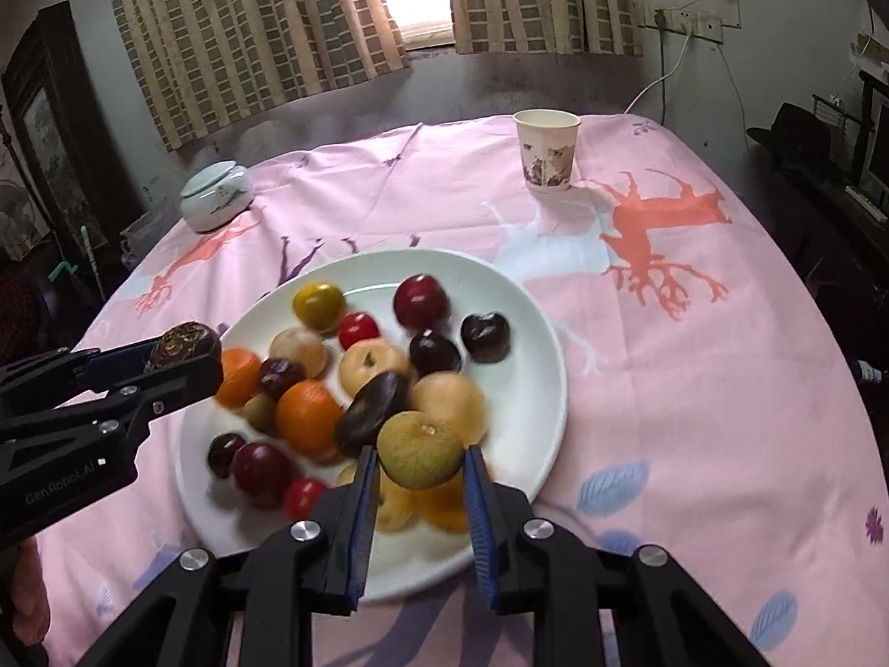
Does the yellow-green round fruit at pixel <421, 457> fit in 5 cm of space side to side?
yes

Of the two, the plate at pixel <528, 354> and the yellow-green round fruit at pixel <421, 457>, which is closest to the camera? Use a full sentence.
Of the two, the plate at pixel <528, 354> and the yellow-green round fruit at pixel <421, 457>, the one nearest the camera is the yellow-green round fruit.

